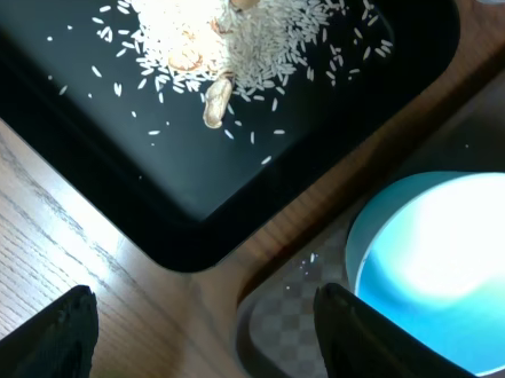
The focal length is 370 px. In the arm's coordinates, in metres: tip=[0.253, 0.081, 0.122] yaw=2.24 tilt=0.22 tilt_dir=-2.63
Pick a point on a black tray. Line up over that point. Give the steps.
Black tray: at (186, 190)
Where the gripper would land: (194, 176)
Error right in the picture ≈ -0.005 m
Error up in the picture ≈ -0.009 m
Picture right, in the arm's axes = (cos(yaw), sin(yaw)) = (cos(2.24), sin(2.24)) = (-0.620, 0.784)
Picture up, in the arm's axes = (-sin(yaw), cos(yaw)) = (-0.784, -0.620)
Move = error right × picture right + error up × picture up = -0.005 × (-0.620, 0.784) + (-0.009) × (-0.784, -0.620) = (0.010, 0.002) m
Target = tip + move = (0.253, 0.081) + (0.010, 0.002) = (0.263, 0.083) m
Length of the move = √(0.010² + 0.002²) = 0.010 m
Already lined up (within 0.02 m)? 0.010 < 0.02, so yes
